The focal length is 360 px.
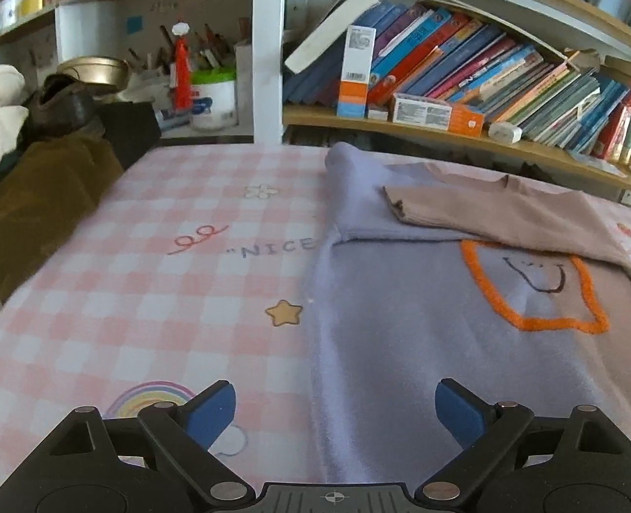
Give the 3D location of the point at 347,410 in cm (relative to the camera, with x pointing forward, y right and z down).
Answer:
(17.6, 1.6, 8.0)

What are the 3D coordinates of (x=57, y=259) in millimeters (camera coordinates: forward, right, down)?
(290, -254, -5)

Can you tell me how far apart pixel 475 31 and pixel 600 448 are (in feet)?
1.961

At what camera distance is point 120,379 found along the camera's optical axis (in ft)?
0.640

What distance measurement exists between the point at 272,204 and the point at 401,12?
0.383 meters

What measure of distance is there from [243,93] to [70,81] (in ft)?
0.923

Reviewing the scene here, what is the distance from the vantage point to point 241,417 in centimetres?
18.3

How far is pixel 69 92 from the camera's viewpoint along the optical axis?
352 mm

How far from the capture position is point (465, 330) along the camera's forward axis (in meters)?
0.227

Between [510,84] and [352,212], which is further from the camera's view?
[510,84]

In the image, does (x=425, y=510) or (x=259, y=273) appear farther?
(x=259, y=273)

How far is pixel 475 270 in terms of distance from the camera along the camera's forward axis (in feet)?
0.913

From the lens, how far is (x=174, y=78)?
1.934 feet

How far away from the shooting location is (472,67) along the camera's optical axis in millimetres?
487

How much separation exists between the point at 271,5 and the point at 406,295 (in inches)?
16.09

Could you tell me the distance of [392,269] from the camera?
0.909 feet

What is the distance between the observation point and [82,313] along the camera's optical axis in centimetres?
23.7

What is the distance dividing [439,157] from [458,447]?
642mm

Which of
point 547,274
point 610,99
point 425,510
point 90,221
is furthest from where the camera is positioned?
point 610,99

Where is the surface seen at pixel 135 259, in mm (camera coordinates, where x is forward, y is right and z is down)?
(292, -159, -1)

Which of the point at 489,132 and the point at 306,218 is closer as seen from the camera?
the point at 306,218

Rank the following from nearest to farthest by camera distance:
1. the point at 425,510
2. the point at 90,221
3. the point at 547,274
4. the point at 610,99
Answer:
the point at 425,510 → the point at 547,274 → the point at 90,221 → the point at 610,99

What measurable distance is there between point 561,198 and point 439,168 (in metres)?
0.172
